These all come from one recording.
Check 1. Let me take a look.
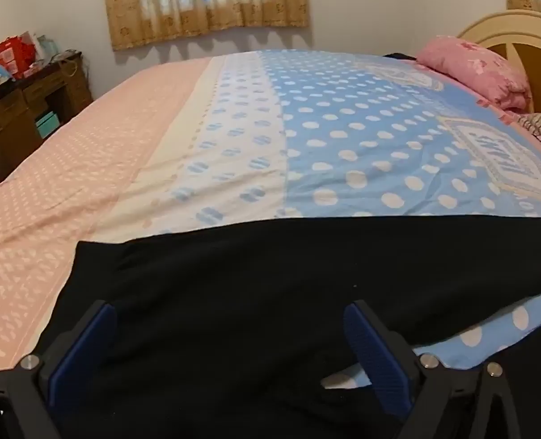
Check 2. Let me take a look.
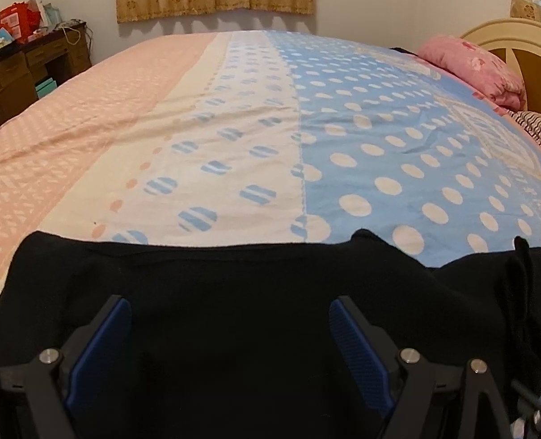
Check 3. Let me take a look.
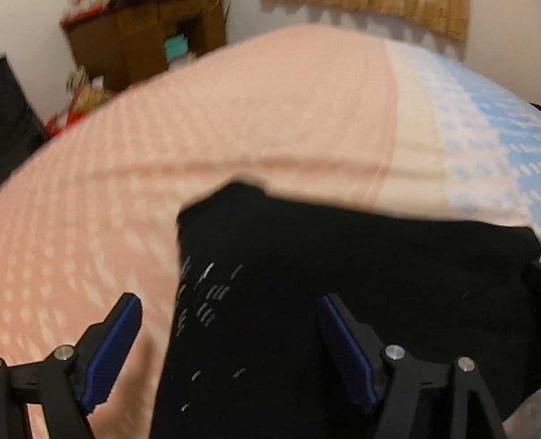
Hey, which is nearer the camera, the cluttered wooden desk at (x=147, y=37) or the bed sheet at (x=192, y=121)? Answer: the bed sheet
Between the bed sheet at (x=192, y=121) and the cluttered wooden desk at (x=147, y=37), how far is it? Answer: 60.6 in
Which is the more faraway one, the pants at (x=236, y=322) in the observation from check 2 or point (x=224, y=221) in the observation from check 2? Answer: point (x=224, y=221) in the observation from check 2
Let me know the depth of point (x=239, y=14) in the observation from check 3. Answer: 72.8 in
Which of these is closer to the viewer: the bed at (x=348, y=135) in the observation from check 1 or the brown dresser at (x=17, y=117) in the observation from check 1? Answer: the bed
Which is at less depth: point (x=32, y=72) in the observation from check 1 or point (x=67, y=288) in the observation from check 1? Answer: point (x=67, y=288) in the observation from check 1
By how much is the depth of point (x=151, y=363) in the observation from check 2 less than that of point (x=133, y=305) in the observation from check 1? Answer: 3.5 in
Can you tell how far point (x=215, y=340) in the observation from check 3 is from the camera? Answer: 4.4 in
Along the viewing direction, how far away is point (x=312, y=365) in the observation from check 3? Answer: 4.0 in
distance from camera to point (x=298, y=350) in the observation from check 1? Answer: 7.7 in
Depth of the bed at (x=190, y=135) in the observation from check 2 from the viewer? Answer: 12.2 in
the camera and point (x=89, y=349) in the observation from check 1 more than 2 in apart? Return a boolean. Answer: true
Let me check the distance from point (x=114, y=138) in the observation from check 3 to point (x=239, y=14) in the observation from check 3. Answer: 91.4 in
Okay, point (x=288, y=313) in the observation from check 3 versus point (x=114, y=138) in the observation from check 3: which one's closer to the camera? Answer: point (x=288, y=313) in the observation from check 3
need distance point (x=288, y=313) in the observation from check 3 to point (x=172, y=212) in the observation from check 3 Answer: 4.1 in
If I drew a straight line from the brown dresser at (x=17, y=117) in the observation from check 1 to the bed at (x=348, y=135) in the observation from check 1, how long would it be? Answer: 73.4 in
